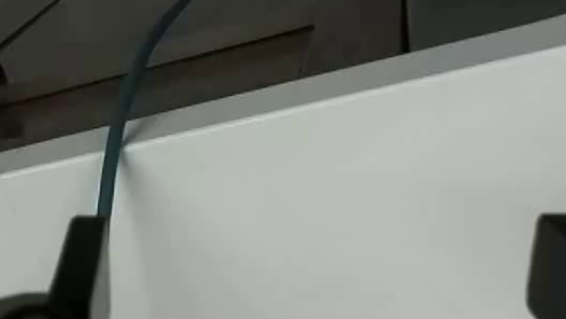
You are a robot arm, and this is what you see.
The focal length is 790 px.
Q: How far back from the lens is the surface at (14, 180)?
A: 476 mm
Q: What's the camera depth reading for the surface at (51, 38)?
A: 871 mm
Q: depth from camera for the surface at (358, 306)
A: 483 mm
Q: Nearer to camera: the surface at (15, 153), or the surface at (444, 137)?
A: the surface at (444, 137)
Q: Report the depth value at the surface at (174, 206).
A: 468 mm
Q: In the actual world, the surface at (15, 153) is how far from the surface at (444, 137)?
A: 264 mm
Q: Depth estimate for the surface at (284, 154), please.
A: 441 mm
